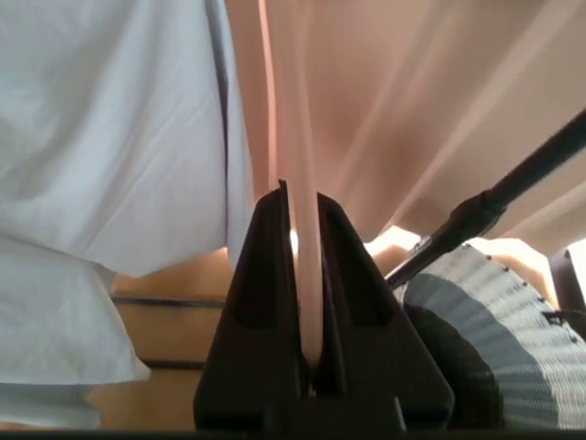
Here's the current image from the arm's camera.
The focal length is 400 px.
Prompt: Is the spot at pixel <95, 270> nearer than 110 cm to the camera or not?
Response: Yes.

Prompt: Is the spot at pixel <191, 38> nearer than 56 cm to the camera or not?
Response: Yes.

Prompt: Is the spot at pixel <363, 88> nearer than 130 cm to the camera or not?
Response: Yes.

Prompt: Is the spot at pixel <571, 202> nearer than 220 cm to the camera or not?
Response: Yes.

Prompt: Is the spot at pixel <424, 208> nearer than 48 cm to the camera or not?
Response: No.

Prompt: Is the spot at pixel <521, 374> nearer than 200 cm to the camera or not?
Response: Yes.

